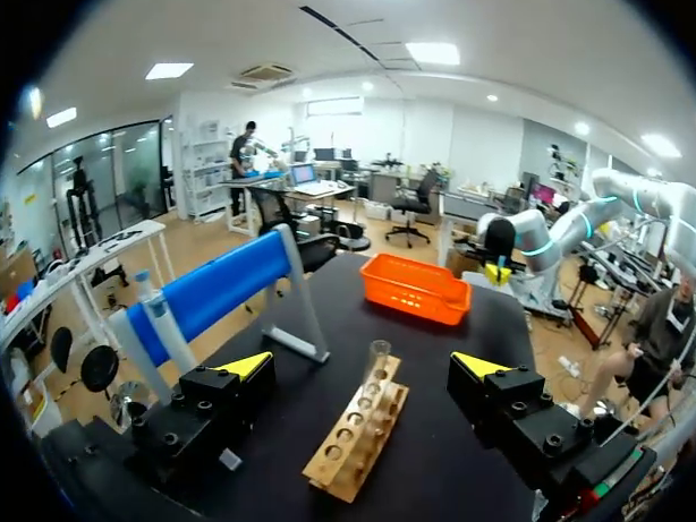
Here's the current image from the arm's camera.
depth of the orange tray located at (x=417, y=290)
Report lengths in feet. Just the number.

1.8

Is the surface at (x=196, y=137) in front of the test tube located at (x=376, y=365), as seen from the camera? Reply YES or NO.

NO

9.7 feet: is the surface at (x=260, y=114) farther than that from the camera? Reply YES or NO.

YES

